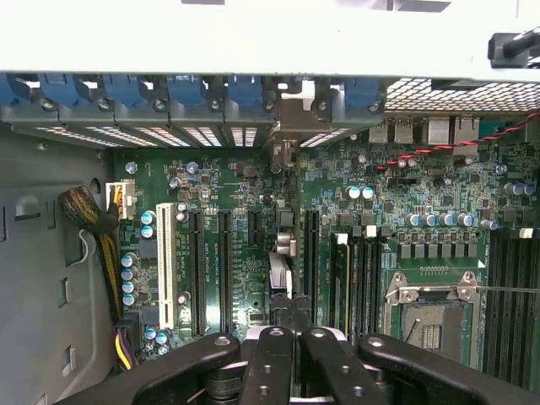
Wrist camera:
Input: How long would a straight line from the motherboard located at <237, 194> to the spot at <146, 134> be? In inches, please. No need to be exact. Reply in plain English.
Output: It comes to 3 inches.
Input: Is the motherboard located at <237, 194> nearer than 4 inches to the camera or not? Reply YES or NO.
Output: NO
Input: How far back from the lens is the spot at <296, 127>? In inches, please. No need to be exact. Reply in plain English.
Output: I'd estimate 5 inches.
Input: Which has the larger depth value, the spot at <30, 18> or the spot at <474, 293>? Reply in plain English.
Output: Farther: the spot at <474, 293>
